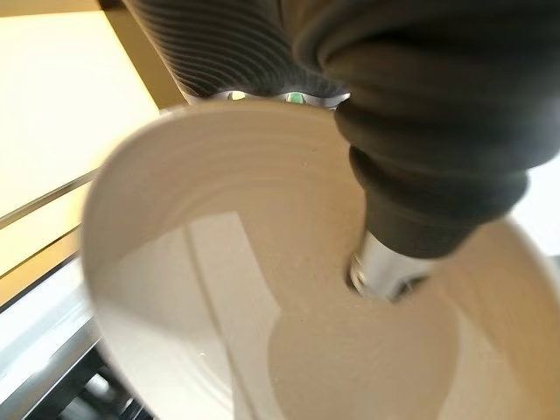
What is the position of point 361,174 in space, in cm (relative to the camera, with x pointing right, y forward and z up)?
(2.1, 7.7, 1.4)

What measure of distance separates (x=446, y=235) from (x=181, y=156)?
10.0 centimetres

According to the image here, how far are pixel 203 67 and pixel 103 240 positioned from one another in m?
0.098

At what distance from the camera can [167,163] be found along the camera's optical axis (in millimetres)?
116

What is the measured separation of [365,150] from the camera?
71 mm

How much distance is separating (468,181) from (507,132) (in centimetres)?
1.3

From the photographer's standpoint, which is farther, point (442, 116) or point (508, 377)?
point (508, 377)

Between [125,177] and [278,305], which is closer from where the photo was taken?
[125,177]

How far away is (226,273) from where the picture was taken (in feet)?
0.545

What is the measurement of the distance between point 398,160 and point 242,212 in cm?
10.1

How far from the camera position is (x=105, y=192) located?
115 mm

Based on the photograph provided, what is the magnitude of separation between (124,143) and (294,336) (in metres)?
0.140

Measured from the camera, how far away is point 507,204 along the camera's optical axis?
0.065m

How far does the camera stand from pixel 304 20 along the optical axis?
0.188ft

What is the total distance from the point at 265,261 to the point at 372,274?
7.1 cm

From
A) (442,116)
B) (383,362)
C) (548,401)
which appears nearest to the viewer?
(442,116)

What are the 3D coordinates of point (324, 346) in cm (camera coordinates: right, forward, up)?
(2.3, 16.8, -7.4)

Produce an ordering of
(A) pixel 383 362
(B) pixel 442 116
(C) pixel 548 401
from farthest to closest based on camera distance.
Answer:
(A) pixel 383 362, (C) pixel 548 401, (B) pixel 442 116

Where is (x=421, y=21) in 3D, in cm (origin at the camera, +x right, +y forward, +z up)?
(2.3, 4.6, 3.4)

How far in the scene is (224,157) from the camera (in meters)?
0.118

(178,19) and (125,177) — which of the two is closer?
(178,19)

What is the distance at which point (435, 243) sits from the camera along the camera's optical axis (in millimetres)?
79

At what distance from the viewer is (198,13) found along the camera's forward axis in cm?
6.8
